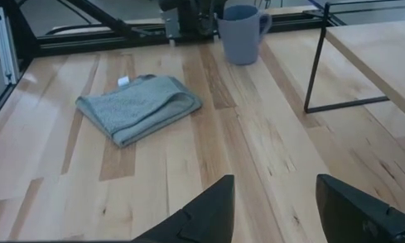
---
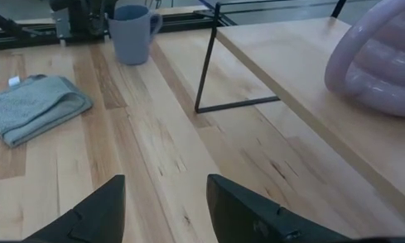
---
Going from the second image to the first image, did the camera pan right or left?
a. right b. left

b

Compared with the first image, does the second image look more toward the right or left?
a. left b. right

b

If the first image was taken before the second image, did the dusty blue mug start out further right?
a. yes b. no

a

